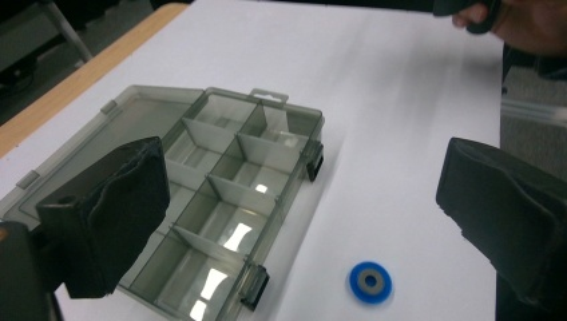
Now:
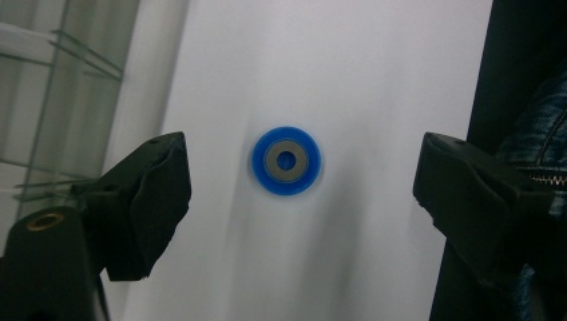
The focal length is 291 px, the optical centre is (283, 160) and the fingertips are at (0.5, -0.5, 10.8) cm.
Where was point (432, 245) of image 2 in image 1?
out of view
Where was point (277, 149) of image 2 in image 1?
[366, 272]
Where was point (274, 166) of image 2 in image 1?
[363, 282]
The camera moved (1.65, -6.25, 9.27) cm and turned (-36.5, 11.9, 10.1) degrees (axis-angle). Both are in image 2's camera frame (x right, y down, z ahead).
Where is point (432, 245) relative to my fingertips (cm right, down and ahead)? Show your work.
In image 1: out of view, so can't triangulate
Depth ≈ 13.3 cm
Right of the camera = (x - centre x) × depth / focal length = (432 - 283) × 13.3 / 291 = 6.8 cm
Down from the camera = (y - centre y) × depth / focal length = (245 - 160) × 13.3 / 291 = 3.9 cm
Offset = (right, down, depth) - fingertips = (6.8, 3.9, 13.3) - (0.5, -0.5, 10.8) = (6.3, 4.4, 2.5) cm
Would the fingertips close on that exact spot? no
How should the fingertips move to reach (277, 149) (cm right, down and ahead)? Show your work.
In image 1: (366, 272)
Lens distortion: small
Without the rotation = (366, 272) rotated by (36.5, -11.9, -10.1) degrees = (302, 69)
Shift in y = 69 - 149 = -80 px
Pixels from centre = 69 - 160 = -91 px
Depth = (focal length × move down - pixels from centre × move ahead) / shift = (291 × (-6.25) - (-91) × 9.27) / (-80) = (-1818.75 - (-843.57)) / (-80) = -975.18 / (-80) = 12.2 cm
Right of the camera = (x - centre x) × depth / focal length = (277 - 283) × 12.2 / 291 = -0.3 cm
Down from the camera = (y - centre y) × depth / focal length = (149 - 160) × 12.2 / 291 = -0.5 cm
Offset = (right, down, depth) - fingertips = (-0.3, -0.5, 12.2) - (0.5, -0.5, 10.8) = (-0.8, 0.0, 1.4) cm
Would the fingertips close on that exact spot? maybe
